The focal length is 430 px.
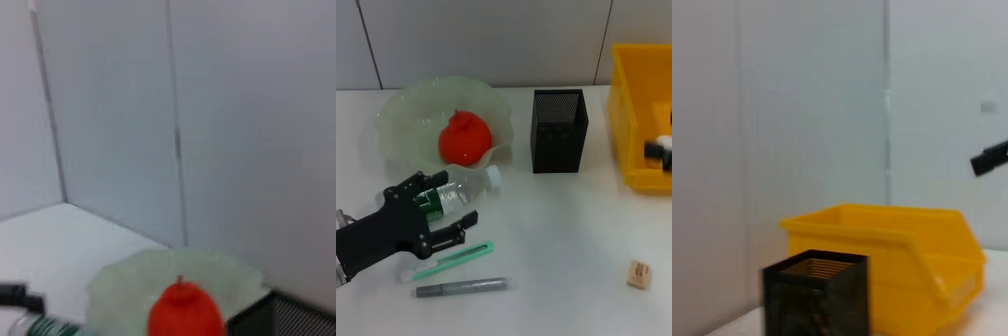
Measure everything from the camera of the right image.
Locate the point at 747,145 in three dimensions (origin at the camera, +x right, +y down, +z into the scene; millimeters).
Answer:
(-118, -29, 544)

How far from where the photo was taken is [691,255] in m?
0.482

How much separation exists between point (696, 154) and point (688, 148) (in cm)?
1.3

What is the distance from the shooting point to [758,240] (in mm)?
562

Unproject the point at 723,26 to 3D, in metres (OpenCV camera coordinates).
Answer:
(-0.138, -0.167, 0.511)

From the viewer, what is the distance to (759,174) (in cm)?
56.1

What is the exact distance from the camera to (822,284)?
34.4cm

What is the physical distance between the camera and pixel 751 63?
21.53 inches

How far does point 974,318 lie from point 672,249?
35.4 cm

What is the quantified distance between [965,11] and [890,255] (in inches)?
22.50

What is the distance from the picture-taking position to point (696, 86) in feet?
1.582

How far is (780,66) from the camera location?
590 millimetres

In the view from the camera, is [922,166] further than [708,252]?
Yes

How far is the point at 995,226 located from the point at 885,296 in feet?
1.431

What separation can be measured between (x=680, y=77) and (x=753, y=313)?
0.992 feet

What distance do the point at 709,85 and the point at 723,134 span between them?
2.32 inches

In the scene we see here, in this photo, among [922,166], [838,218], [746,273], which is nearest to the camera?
[746,273]

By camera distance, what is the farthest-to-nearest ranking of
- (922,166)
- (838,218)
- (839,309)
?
(922,166), (838,218), (839,309)

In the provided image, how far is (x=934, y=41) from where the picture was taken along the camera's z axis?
86.0 cm

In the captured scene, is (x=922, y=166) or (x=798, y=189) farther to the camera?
(x=922, y=166)

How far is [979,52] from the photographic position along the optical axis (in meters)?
0.812

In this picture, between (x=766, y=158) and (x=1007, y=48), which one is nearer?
(x=766, y=158)

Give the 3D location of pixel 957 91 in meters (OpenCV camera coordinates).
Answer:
(0.231, -0.150, 0.840)
